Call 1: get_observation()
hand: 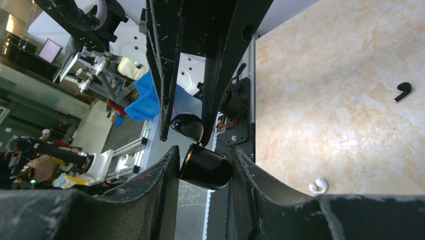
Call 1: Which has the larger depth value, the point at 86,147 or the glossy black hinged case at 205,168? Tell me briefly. It would be the point at 86,147.
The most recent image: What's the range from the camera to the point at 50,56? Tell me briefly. Estimated at 3327 mm.
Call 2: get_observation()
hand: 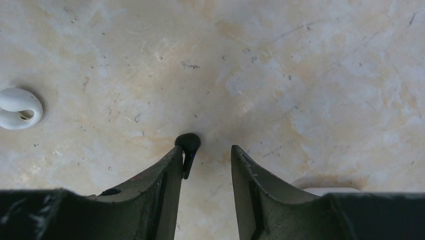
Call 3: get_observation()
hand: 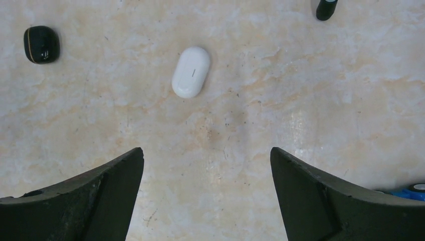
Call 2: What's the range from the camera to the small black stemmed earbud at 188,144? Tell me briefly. About 153 mm.
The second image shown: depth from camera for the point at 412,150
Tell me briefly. Maybe 172 mm.
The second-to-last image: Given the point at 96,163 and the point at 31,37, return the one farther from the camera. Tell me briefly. the point at 96,163
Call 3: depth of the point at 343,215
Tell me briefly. Close to 68 mm.
